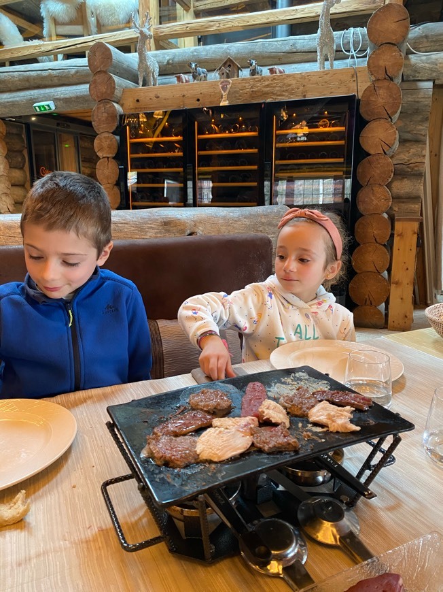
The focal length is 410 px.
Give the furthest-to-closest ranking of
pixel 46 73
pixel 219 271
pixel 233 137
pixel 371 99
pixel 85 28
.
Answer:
pixel 85 28 > pixel 46 73 > pixel 233 137 > pixel 371 99 > pixel 219 271

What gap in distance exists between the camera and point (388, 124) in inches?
160

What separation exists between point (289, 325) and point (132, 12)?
6.77 meters

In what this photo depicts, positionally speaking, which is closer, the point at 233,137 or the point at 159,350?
the point at 159,350

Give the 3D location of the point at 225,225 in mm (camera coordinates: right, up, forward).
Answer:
(26, 489, 2871)

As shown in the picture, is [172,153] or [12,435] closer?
[12,435]

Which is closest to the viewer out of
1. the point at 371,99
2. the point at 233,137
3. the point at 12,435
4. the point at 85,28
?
the point at 12,435

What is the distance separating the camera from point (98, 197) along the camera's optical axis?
4.64 feet

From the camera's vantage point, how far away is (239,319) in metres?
1.72

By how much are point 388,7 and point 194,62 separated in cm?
274

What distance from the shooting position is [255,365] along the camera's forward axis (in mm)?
1349

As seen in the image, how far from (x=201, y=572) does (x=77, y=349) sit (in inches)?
38.4

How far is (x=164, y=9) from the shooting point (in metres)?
6.52

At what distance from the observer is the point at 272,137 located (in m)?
4.69

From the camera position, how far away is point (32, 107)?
611 cm

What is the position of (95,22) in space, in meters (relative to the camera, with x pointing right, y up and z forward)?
(-2.14, 4.65, 7.02)

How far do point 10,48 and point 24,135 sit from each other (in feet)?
5.60

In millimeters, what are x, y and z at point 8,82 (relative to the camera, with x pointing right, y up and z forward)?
(-3189, 3189, 6184)

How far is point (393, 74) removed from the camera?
402cm

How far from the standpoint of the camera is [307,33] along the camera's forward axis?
6195 millimetres

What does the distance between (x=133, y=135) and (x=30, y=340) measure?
4.32m

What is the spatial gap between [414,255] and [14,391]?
3925 mm

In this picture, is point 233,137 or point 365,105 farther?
point 233,137
